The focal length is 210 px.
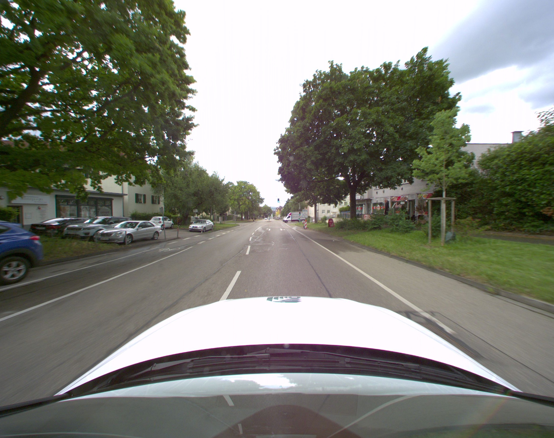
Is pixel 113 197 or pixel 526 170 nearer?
pixel 526 170

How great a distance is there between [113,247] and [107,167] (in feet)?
13.9

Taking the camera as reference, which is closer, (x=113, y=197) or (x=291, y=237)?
(x=291, y=237)

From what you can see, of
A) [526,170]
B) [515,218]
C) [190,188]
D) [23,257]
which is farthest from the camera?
[190,188]

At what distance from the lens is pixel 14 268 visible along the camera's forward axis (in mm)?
5299

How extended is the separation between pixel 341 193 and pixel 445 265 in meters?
21.4

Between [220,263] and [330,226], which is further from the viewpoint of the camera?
[330,226]

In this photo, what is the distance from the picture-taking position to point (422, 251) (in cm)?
742

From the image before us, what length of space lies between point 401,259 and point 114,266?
10.1 metres

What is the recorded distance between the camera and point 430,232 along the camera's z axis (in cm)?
851

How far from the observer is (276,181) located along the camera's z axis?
22325mm

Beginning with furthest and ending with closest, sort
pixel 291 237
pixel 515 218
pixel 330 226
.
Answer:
pixel 330 226 > pixel 291 237 > pixel 515 218

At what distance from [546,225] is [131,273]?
1617cm

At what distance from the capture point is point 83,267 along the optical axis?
719cm

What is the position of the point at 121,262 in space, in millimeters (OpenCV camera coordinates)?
(-6103, 1684, 7920)

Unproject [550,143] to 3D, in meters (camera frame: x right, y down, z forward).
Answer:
(10.84, -2.95, 8.34)

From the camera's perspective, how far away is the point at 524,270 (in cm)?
446

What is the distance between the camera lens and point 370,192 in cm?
3283

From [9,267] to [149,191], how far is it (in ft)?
103

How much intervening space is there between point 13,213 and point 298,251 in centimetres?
2075

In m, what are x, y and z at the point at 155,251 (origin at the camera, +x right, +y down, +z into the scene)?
(-6.50, 1.72, 10.77)

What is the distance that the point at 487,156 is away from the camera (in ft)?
35.9

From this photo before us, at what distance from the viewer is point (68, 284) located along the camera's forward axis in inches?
200
